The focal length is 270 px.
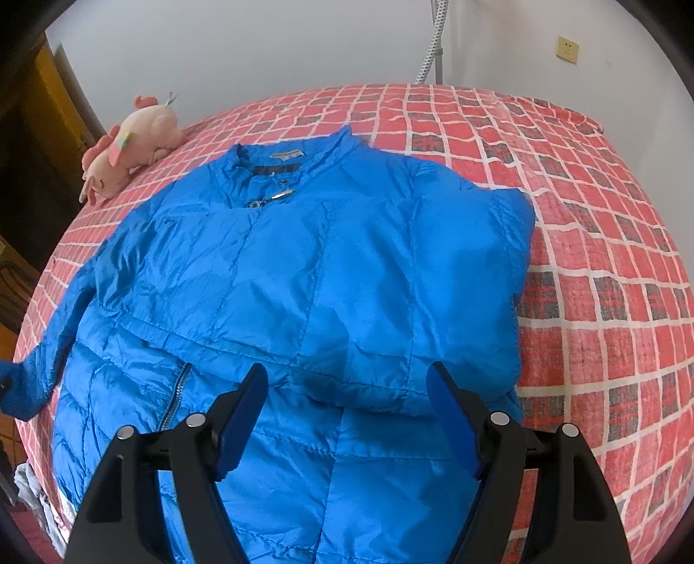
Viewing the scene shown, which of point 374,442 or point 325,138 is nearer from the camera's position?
point 374,442

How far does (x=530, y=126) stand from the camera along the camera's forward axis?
0.29 metres

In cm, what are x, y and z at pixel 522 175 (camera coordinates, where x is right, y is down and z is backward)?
(19.8, -13.7, -23.3)

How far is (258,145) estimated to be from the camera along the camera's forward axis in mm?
318

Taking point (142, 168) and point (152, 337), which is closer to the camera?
point (152, 337)

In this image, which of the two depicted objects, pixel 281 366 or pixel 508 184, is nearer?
pixel 281 366

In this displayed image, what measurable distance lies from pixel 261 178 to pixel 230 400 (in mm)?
259

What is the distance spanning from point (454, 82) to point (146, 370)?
105.7 centimetres

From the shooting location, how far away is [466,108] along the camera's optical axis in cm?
33.2

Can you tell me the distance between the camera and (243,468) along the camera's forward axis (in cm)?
12.4

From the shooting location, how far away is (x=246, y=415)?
85 mm

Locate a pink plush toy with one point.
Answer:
(130, 143)

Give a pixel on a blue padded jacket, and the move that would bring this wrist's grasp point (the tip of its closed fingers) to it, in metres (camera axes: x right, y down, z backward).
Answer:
(304,282), offset (-0.031, -0.046, -0.053)

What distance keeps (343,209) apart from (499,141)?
0.829ft

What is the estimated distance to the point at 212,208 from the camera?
0.846 ft

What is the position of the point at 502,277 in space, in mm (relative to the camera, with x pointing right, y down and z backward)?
(97, -12, -146)

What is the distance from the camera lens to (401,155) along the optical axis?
0.822 ft

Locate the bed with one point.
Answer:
(607, 260)

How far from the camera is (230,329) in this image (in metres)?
0.17

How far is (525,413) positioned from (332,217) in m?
0.20
